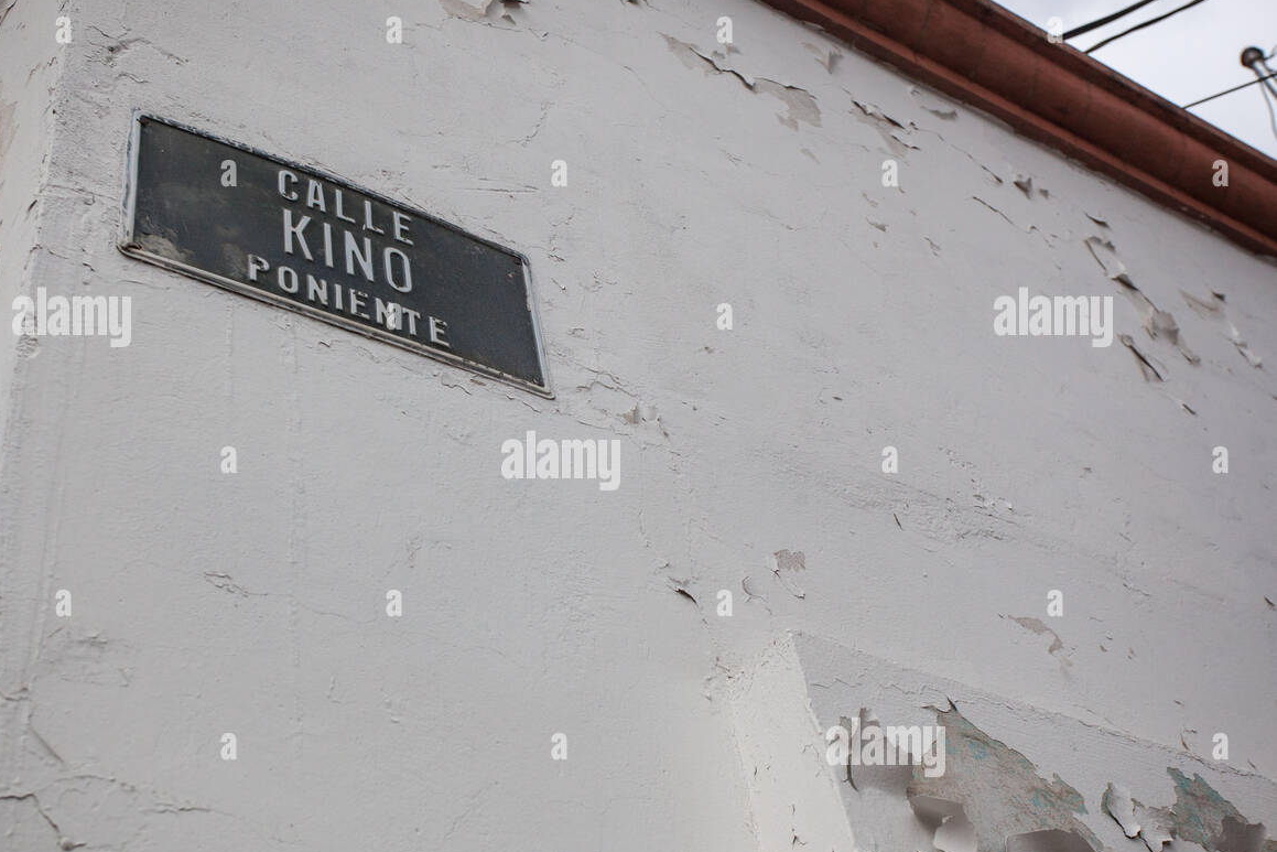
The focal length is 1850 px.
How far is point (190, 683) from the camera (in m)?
1.593
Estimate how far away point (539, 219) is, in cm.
217.3
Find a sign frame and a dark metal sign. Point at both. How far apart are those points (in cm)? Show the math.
Sign frame: pixel (302, 308), depth ≈ 186.7 cm
Dark metal sign: pixel (329, 254), depth ≈ 193.3 cm
Gap across the image ≈ 6.6 cm
Depth gap = 193.3 - 186.7 = 6.6 cm
Distance = √(gap across the image² + depth gap²) = √(6.6² + 6.6²) = 9.3 cm
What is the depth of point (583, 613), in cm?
184.6
